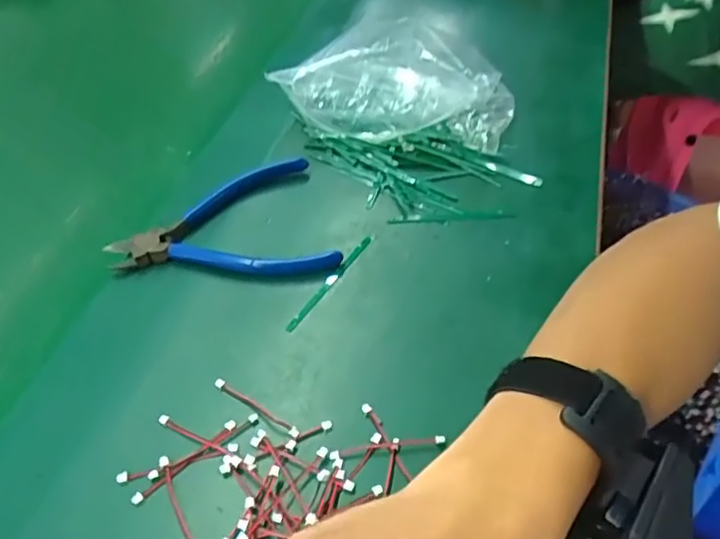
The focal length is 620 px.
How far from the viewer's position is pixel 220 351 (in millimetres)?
353

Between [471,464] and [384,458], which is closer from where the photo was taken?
[471,464]

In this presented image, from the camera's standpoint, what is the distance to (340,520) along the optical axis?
8.46 inches

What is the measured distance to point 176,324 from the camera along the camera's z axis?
370 mm

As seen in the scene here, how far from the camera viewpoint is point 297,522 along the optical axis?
0.29 metres

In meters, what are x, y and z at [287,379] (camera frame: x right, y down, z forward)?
(-0.040, 0.061, 0.345)

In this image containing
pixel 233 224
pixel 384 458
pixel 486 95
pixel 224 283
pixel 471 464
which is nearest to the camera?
pixel 471 464

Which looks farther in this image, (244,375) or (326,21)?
(326,21)

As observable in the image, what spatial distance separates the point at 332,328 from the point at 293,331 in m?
0.02

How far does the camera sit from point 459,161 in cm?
46.4

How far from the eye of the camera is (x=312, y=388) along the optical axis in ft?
1.12

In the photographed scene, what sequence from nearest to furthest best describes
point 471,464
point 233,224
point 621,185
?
point 471,464 < point 233,224 < point 621,185

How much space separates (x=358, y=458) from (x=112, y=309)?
179mm

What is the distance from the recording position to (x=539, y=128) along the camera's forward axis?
19.59 inches

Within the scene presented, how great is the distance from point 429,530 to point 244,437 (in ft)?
0.47

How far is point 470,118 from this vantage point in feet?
1.59

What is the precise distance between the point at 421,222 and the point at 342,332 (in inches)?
4.21

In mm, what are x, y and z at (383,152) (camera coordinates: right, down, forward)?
(18, -88, 464)

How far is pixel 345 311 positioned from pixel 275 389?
0.215 ft

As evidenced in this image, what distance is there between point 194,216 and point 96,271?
7.1cm

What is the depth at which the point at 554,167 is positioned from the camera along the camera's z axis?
0.45 meters

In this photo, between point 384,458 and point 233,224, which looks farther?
point 233,224

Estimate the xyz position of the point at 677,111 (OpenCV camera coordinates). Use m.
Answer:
(0.568, -0.283, 1.080)
